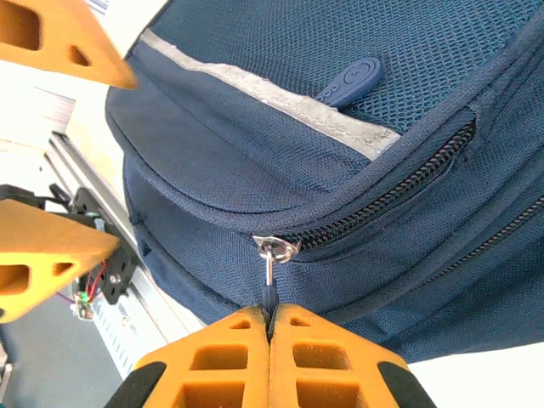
the surface at x=125, y=295 distance from viewpoint:
15.7 in
the surface at x=141, y=280 observed depth:
15.0 in
dist the surface at x=199, y=361 to the surface at x=125, y=295:
14.8 in
range to the surface at x=29, y=61:
3.2 in
the surface at x=48, y=85 distance to camera:
23.8 in
estimated depth of the surface at x=58, y=190:
19.8 in
the surface at x=141, y=311 depth estimate:
14.6 in
